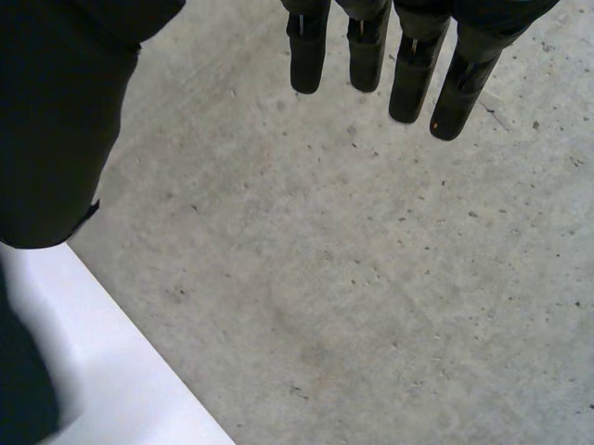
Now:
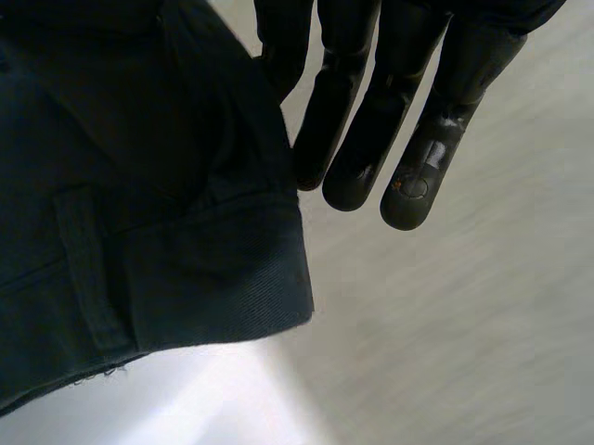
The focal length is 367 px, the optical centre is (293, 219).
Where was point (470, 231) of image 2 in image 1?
[412, 213]
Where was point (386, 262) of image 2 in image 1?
[333, 263]
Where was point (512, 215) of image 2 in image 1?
[449, 190]
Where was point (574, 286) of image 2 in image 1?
[519, 251]
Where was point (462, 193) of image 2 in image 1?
[397, 175]
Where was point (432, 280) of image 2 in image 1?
[384, 273]
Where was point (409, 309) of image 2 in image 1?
[367, 310]
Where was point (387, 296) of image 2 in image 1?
[341, 301]
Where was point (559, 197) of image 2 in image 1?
[487, 164]
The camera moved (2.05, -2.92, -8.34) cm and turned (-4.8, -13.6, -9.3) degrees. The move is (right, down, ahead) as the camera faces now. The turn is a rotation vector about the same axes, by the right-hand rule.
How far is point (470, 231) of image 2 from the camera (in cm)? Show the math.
Same point in image 1: (412, 213)
Lens distortion: small
Without the rotation = (412, 213) rotated by (4.8, 13.6, 9.3) degrees = (521, 209)
Parallax in x = 521 − 470 = 51 px
Pixels from centre = 521 − 293 = 228 px
Depth = (focal length × move right − pixels from centre × move ahead) ÷ parallax = (367 × 2.05 − 228 × (-8.34)) ÷ 51 = (752.35 − (-1901.52)) ÷ 51 = 2653.87 ÷ 51 = 52.0 cm
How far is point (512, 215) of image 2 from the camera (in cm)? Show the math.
Same point in image 1: (449, 190)
Lens distortion: small
Without the rotation = (449, 190) rotated by (4.8, 13.6, 9.3) degrees = (573, 190)
Parallax in x = 573 − 512 = 61 px
Pixels from centre = 573 − 293 = 280 px
Depth = (focal length × move right − pixels from centre × move ahead) ÷ parallax = (367 × 2.05 − 280 × (-8.34)) ÷ 61 = (752.35 − (-2335.2)) ÷ 61 = 3087.55 ÷ 61 = 50.6 cm
